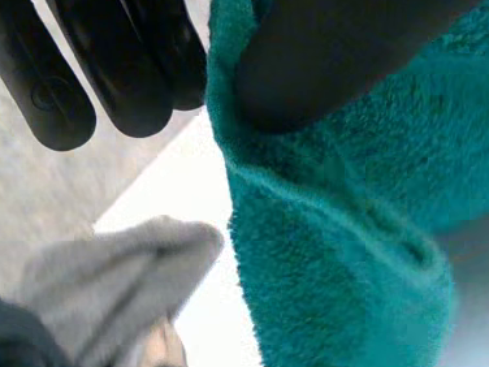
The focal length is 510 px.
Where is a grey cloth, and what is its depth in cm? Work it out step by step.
Location: (102, 289)
Edge pixels: (57, 341), (164, 217)
Span in pixels = sqrt((164 - 57)**2 + (341 - 217)**2) = 164 px
Physical span ~ 14.2 cm
Distance = focal length * physical span / span in pixels = 510 * 14.2 / 164 = 44.2 cm
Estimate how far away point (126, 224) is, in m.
0.677
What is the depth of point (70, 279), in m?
0.435
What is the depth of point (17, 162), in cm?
70.0
